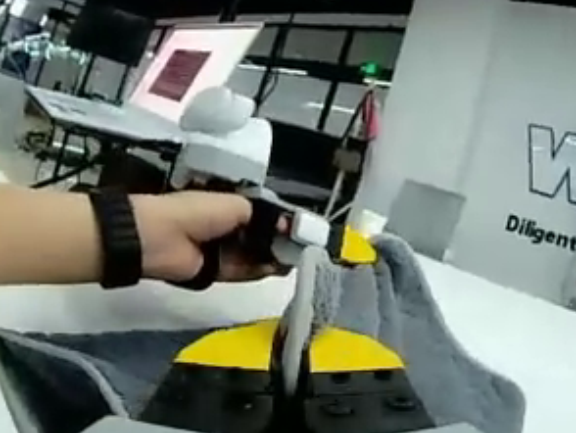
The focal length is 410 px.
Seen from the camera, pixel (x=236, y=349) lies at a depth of 0.098 m.
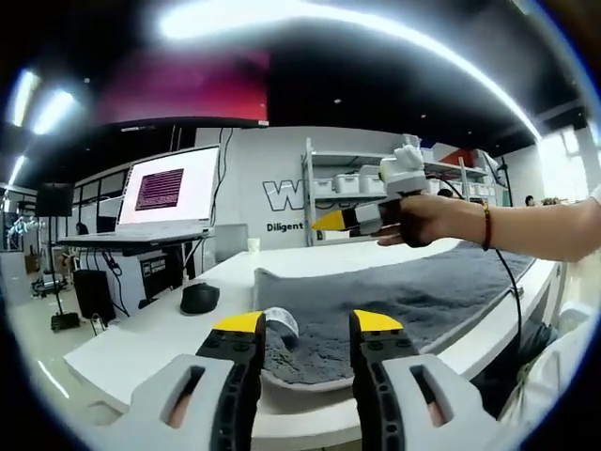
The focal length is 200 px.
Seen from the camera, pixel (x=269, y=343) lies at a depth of 0.133 m.
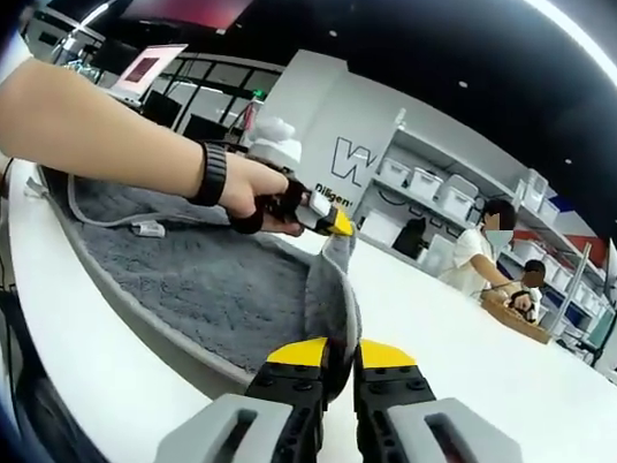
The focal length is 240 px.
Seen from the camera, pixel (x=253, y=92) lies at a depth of 3.511 m.
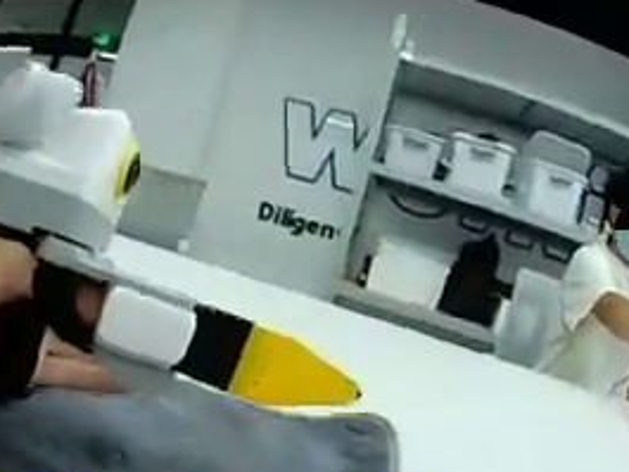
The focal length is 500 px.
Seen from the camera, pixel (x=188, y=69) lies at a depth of 2.746 m.
